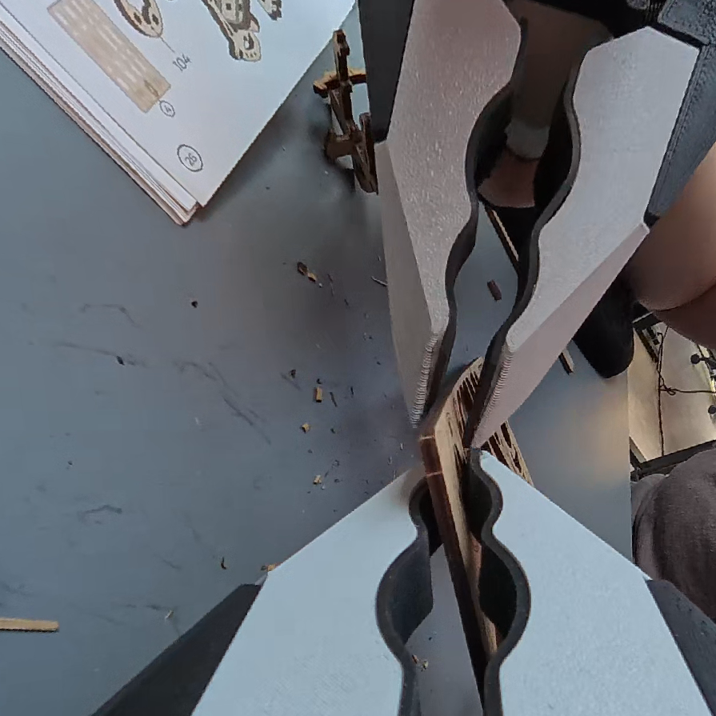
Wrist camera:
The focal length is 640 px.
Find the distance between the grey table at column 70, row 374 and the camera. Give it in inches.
About 5.4 in from the camera.
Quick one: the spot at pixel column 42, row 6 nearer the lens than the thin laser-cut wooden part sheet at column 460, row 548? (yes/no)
no
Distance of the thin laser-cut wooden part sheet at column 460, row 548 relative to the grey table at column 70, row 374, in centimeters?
About 8.3 cm.
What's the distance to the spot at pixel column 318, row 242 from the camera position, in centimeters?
That's 21.9 cm.
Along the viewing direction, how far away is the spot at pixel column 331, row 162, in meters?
I'd say 0.244 m.
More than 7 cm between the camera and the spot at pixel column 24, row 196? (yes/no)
yes
